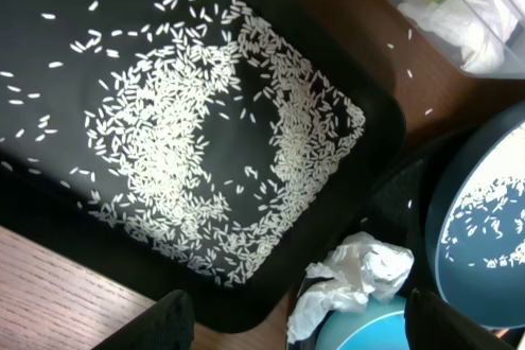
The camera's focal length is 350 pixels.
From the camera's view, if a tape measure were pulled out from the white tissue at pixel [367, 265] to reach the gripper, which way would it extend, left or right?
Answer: left
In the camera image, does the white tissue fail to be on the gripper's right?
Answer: no
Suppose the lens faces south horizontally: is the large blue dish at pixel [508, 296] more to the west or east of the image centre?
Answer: west
